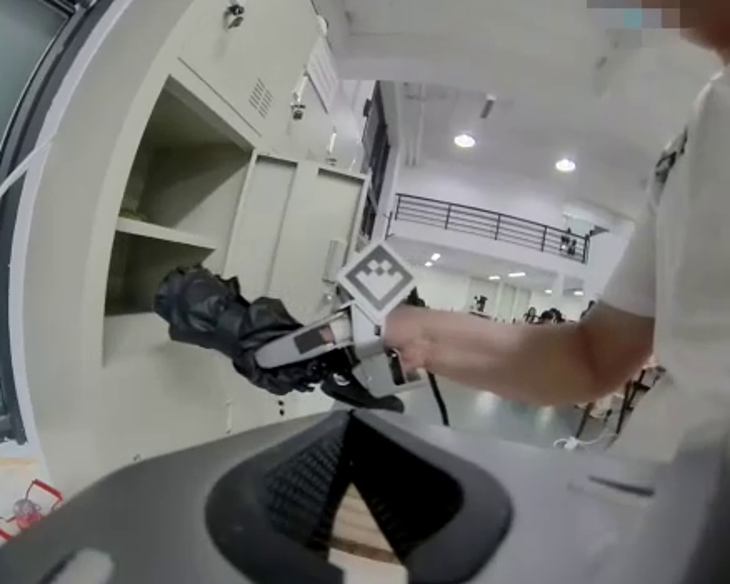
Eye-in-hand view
In camera coordinates, the umbrella at (x=217, y=319) has a depth of 10 inches.
From where the picture was taken, the spot at (x=289, y=306) is about 20 inches away.
The spot at (x=495, y=84) appears at a camera distance of 54 inches.
The distance of the umbrella at (x=217, y=319) from the spot at (x=152, y=166) is about 26 inches.
The 3D distance between the spot at (x=227, y=161) and the spot at (x=324, y=92) comes to 16 inches.
As far as I can tell, the spot at (x=324, y=92) is 26 inches from the camera.
distance from the spot at (x=455, y=72) to the spot at (x=495, y=84) is roughly 11 inches
The segment joining the spot at (x=192, y=424) and the spot at (x=289, y=306) has a length of 13 inches.
